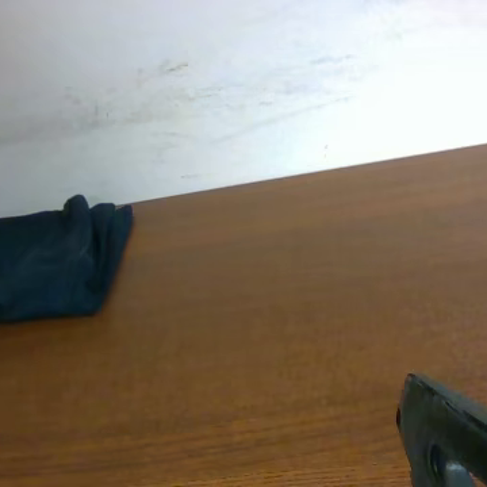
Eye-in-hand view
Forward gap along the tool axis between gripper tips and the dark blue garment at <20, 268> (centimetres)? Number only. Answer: 35.3
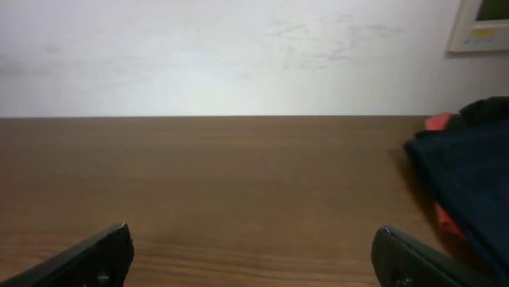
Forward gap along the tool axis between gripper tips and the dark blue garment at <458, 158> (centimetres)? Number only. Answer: 25.9
